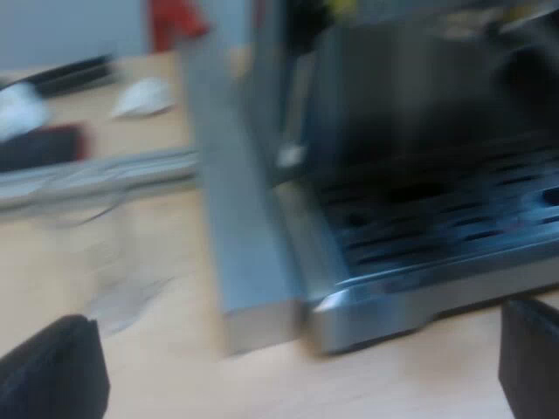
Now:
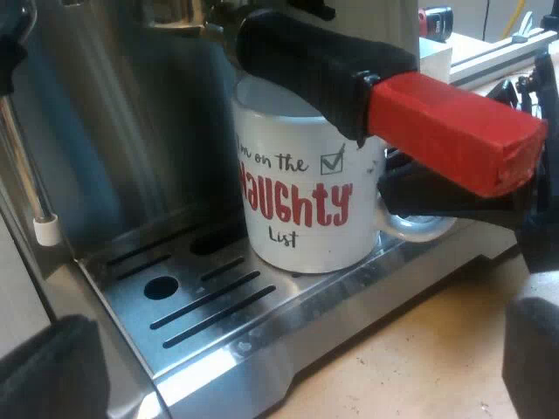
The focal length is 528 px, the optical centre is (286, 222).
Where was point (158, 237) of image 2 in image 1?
[358, 180]
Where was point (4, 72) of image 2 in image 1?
[304, 42]
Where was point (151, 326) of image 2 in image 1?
[345, 247]
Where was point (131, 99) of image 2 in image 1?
[375, 73]
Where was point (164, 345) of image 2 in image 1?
[353, 262]
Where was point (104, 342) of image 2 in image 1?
[312, 246]
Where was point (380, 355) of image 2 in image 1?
hidden
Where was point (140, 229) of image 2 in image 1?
[345, 169]
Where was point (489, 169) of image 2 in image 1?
out of view
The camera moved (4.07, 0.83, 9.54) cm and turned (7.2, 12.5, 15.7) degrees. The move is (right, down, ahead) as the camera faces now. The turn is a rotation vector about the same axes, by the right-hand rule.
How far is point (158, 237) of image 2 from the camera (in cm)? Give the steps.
Same point in image 1: (358, 180)
Lens distortion: small
With the camera's turn undone = (358, 180) rotated by (-7.2, -12.5, -15.7) degrees = (239, 244)
Disparity in x = 239 - 158 = 81 px
Pixels from centre = 239 - 286 = -47 px
Depth = (focal length * move right - pixels from centre * move ahead) / disparity = (528 * 4.07 - (-47) * 9.54) / 81 = (2148.96 - (-448.38)) / 81 = 2597.34 / 81 = 32.1 cm
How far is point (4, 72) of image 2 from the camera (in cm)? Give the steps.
Same point in image 1: (304, 42)
Lens distortion: small
With the camera's turn undone = (304, 42) rotated by (-7.2, -12.5, -15.7) degrees = (150, 127)
Disparity in x = 150 - 4 = 146 px
Pixels from centre = 150 - 286 = -136 px
Depth = (focal length * move right - pixels from centre * move ahead) / disparity = (528 * 4.07 - (-136) * 9.54) / 146 = (2148.96 - (-1297.44)) / 146 = 3446.4 / 146 = 23.6 cm
